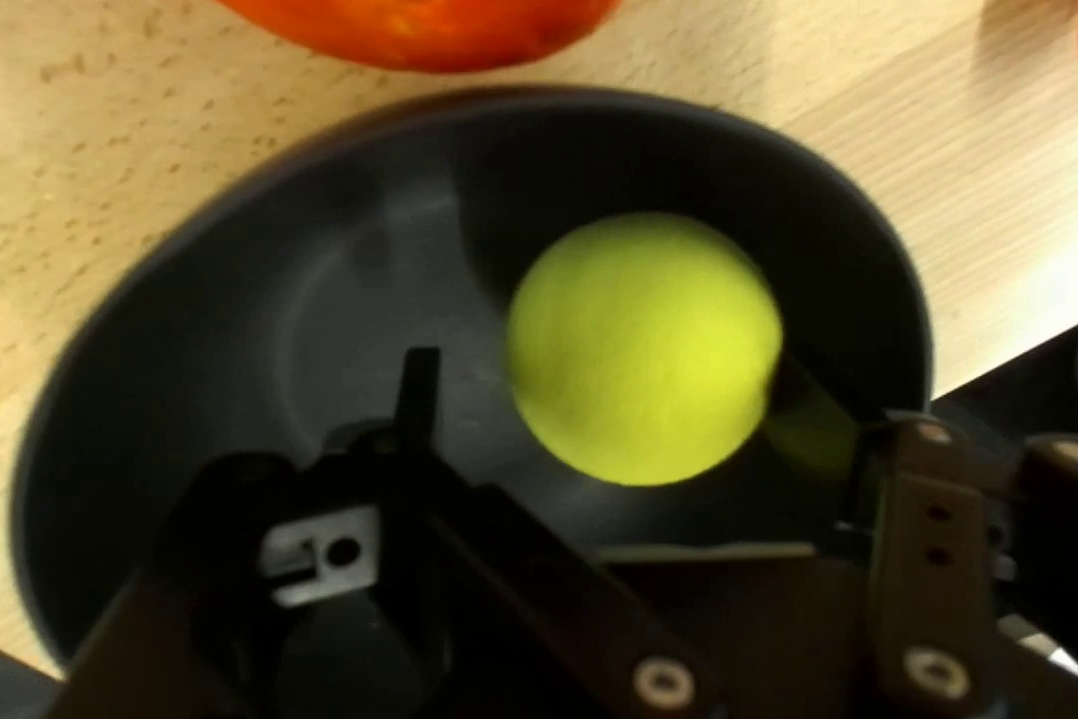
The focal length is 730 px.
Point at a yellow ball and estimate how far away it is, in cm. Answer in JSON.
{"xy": [648, 351], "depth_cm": 14.3}
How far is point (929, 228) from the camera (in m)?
0.211
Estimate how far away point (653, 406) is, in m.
0.145
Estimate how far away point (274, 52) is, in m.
0.153
